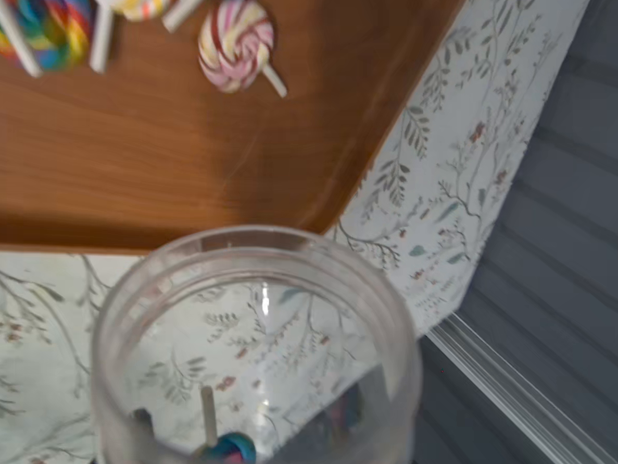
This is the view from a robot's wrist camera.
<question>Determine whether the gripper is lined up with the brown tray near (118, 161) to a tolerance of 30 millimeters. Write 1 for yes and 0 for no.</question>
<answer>0</answer>
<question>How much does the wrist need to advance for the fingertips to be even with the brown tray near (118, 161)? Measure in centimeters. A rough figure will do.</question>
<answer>About 6 centimeters.</answer>
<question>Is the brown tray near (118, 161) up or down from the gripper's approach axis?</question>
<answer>Up.</answer>
